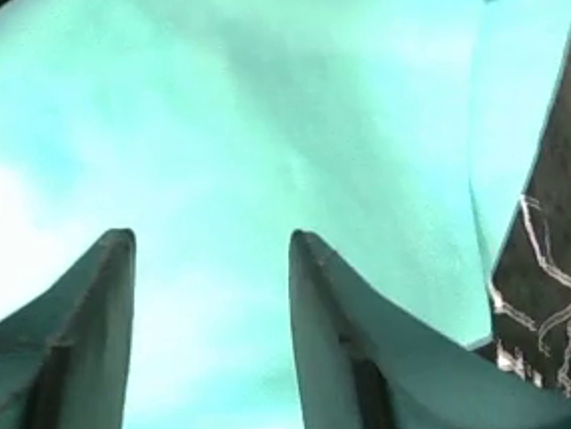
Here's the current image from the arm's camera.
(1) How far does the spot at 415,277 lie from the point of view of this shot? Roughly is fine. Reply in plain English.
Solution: Approximately 9 inches.
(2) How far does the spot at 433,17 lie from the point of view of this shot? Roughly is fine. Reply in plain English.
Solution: Approximately 8 inches.
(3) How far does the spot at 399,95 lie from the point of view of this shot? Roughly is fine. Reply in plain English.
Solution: Approximately 9 inches.
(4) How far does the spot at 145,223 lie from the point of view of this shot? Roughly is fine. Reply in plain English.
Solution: Approximately 9 inches.
